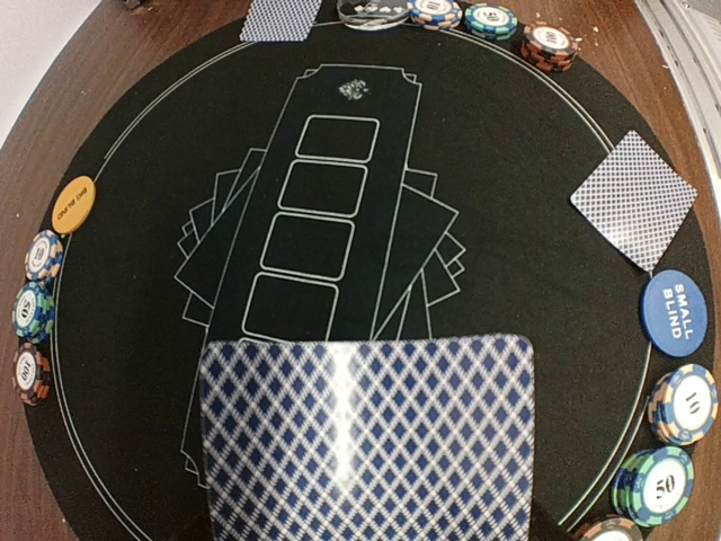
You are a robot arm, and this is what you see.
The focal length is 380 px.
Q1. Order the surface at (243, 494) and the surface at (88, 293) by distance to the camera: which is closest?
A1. The surface at (243, 494)

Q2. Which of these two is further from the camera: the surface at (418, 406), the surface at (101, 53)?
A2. The surface at (101, 53)

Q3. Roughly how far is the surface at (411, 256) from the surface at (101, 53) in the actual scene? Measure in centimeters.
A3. 42.5 cm

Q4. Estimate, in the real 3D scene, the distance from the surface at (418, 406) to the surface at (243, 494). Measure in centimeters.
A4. 3.4 cm

